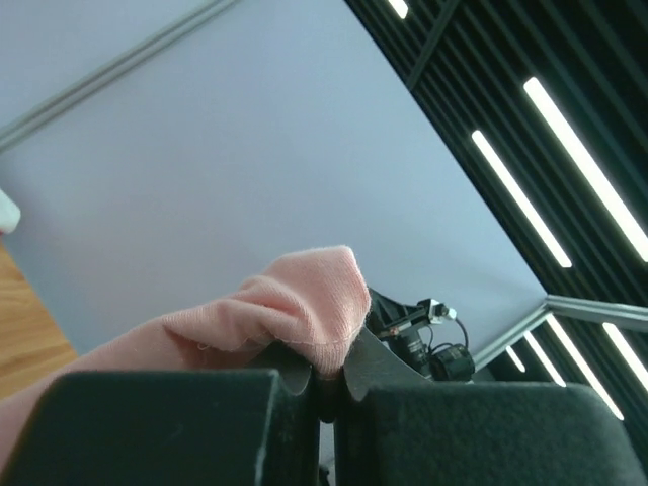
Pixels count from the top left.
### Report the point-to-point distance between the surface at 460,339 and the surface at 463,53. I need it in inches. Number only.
88.8

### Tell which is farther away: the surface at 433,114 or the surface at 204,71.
surface at 433,114

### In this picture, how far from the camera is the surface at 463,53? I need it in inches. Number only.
99.5

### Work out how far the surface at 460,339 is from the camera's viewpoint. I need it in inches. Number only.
35.3

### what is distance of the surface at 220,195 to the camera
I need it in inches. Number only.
35.7

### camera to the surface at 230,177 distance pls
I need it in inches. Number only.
35.8

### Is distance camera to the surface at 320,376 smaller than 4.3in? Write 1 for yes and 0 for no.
1

